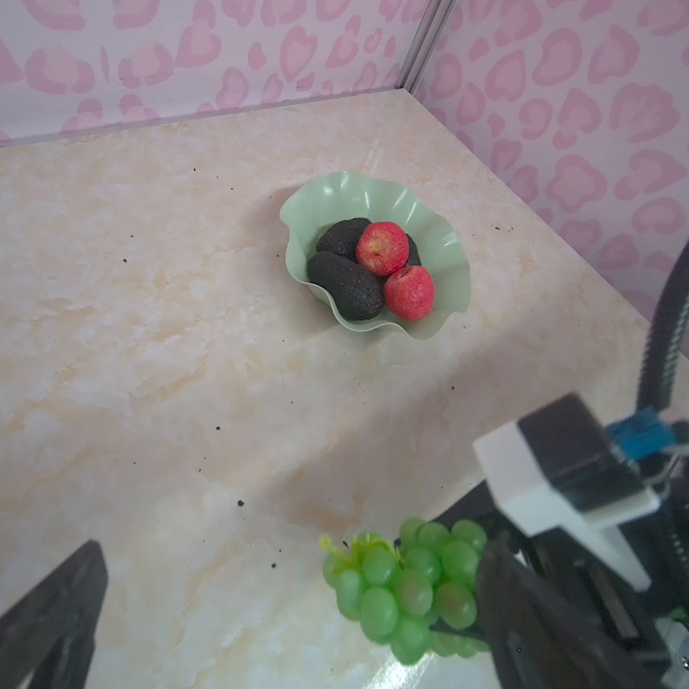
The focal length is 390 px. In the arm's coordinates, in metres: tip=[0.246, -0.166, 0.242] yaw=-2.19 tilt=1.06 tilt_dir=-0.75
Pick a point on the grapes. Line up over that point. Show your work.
Grapes: at (402, 587)
Going straight down, the gripper lands at: (211, 600)
Offset right in the image ≈ 0.085 m
Offset up in the image ≈ 0.002 m
Image right, in the arm's axes = (cos(yaw), sin(yaw)) = (cos(-2.19), sin(-2.19)) = (-0.580, -0.814)
Image up, in the arm's axes = (-sin(yaw), cos(yaw)) = (0.814, -0.580)
Move = offset right × image right + offset up × image up = 0.085 × (-0.580, -0.814) + 0.002 × (0.814, -0.580) = (-0.048, -0.070) m
Goal = tip + move = (0.246, -0.166) + (-0.048, -0.070) = (0.198, -0.236) m
Length of the move = √((-0.048)² + (-0.070)²) = 0.085 m
Lined up to begin with (within 0.02 m)? 0.085 ≥ 0.02, so no
